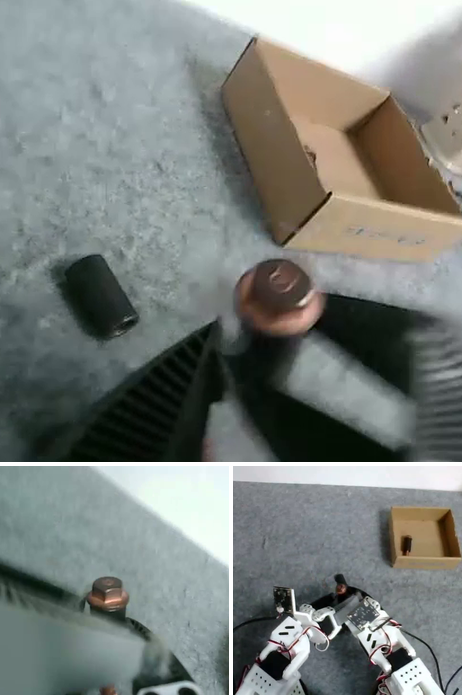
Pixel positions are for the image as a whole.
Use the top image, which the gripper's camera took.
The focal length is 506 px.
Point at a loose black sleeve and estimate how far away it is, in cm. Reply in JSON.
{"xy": [100, 293], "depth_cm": 20.6}
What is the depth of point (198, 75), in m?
0.379
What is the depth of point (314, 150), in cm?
40.4
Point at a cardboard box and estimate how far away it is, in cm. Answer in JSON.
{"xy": [264, 134], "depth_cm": 33.0}
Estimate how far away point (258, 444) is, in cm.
21.7
